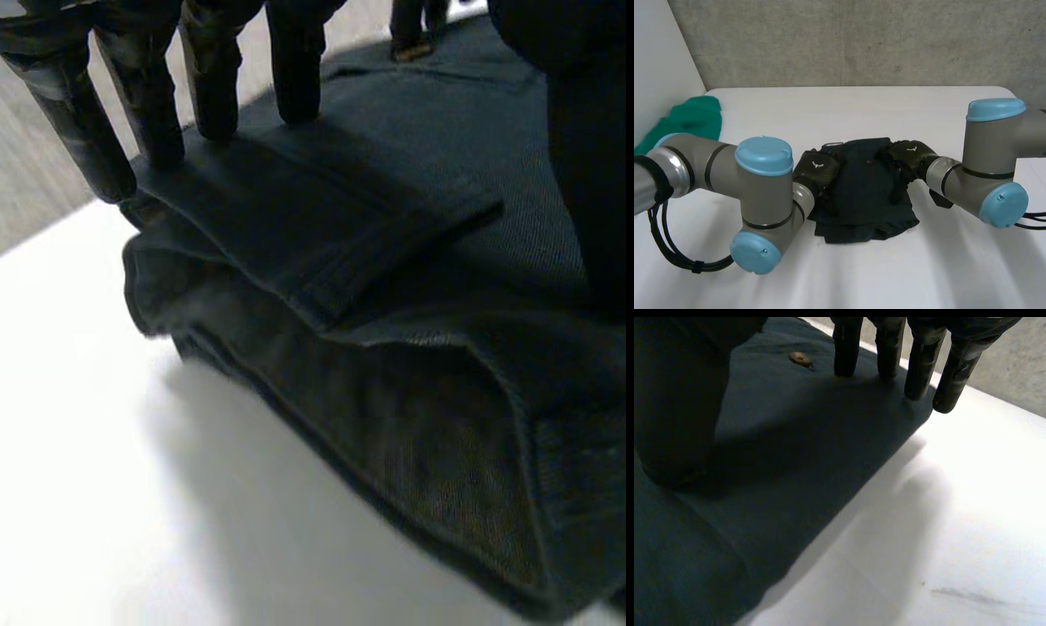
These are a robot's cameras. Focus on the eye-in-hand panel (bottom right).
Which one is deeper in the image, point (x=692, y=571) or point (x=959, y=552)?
Of point (x=959, y=552) and point (x=692, y=571), the one sitting further away is point (x=959, y=552).
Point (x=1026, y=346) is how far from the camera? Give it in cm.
Measured from the camera, point (x=1026, y=346) is 47.2cm away.
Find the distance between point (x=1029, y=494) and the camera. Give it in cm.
The distance between the camera and point (x=1029, y=494) comes out to 23.2cm.
